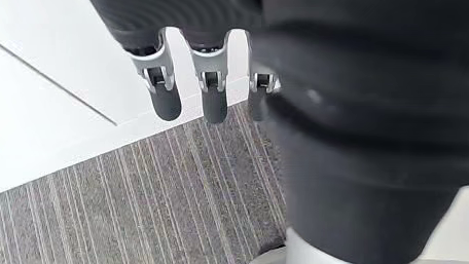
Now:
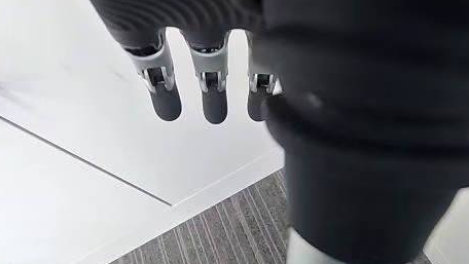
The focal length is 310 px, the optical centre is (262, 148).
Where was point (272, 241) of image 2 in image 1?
[222, 176]
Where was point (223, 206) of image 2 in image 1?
[174, 133]
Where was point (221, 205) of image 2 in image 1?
[172, 132]
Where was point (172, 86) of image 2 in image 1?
on the gripper
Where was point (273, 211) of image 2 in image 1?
[227, 145]
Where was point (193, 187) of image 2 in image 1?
[143, 109]
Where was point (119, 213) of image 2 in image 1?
[51, 126]
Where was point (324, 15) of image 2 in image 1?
on the gripper
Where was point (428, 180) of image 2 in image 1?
on the gripper
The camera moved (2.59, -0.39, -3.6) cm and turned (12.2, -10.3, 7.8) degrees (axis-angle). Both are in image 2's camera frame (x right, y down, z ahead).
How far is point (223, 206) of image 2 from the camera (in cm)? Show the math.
In image 1: (174, 133)
Lens distortion: small
Corrected for the turn = (174, 133) rotated by (-12.2, 10.3, -7.8) degrees = (234, 207)
Shift in x = 234 - 223 = 11 px
Pixels from centre = 234 - 262 = -28 px
Depth = (focal length * move right - pixels from centre * move ahead) / shift = (310 * 2.59 - (-28) * (-3.6)) / 11 = (802.9 - 100.8) / 11 = 702.1 / 11 = 63.8 cm
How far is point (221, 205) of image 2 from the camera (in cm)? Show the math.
In image 1: (172, 132)
Lens distortion: small
Corrected for the turn = (172, 132) rotated by (-12.2, 10.3, -7.8) degrees = (232, 206)
Shift in x = 232 - 221 = 11 px
Pixels from centre = 232 - 262 = -30 px
Depth = (focal length * move right - pixels from centre * move ahead) / shift = (310 * 2.59 - (-30) * (-3.6)) / 11 = (802.9 - 108) / 11 = 694.9 / 11 = 63.2 cm
